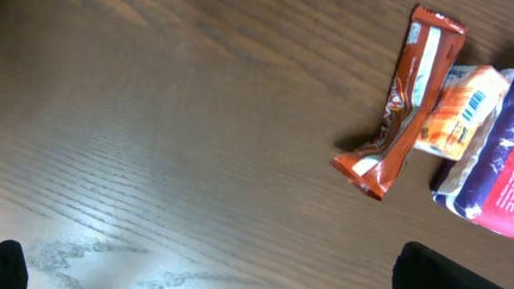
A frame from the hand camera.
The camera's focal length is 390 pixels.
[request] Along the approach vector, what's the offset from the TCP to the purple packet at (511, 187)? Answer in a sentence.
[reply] The forward distance from the fingertips along the tool axis to the purple packet at (511, 187) is 17.6 centimetres.
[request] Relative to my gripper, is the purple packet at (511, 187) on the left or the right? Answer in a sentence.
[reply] Relative to the end effector, the purple packet at (511, 187) falls on the right.
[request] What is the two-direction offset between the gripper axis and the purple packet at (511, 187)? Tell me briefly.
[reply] Move the gripper 23.5 centimetres right and 10.1 centimetres down.
